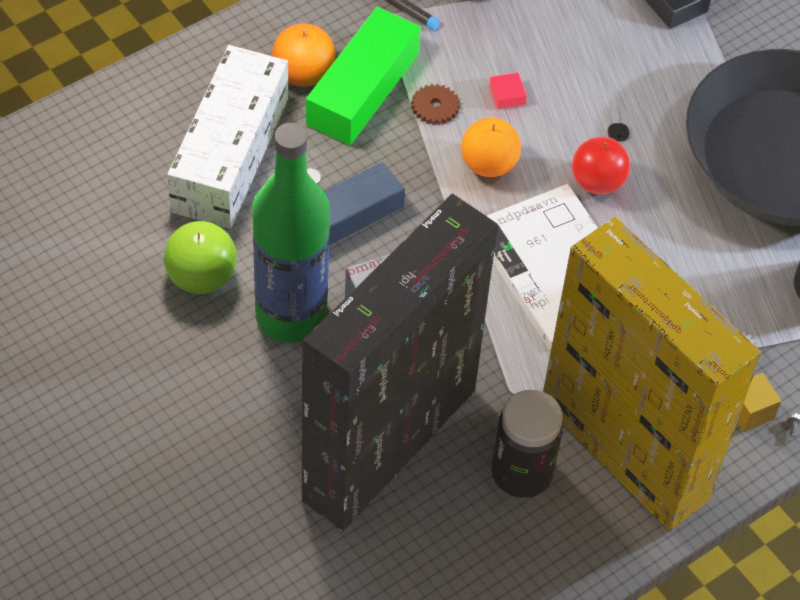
<question>The jar at 527,443 — depth?
[A] 1.1 metres
[B] 2.0 metres
[C] 0.7 metres
[D] 3.5 metres</question>
<answer>B</answer>
<question>Camera-to-box at 394,360 range?
[A] 7.7 metres
[B] 1.9 metres
[C] 0.9 metres
[D] 3.8 metres</question>
<answer>B</answer>
<question>Give me the range from the camera to the bottle at 290,243.
[A] 2.0 metres
[B] 3.0 metres
[C] 1.4 metres
[D] 0.9 metres</question>
<answer>A</answer>
<question>Range to the surface at 42,106?
[A] 1.2 metres
[B] 0.3 metres
[C] 0.6 metres
[D] 2.3 metres</question>
<answer>D</answer>
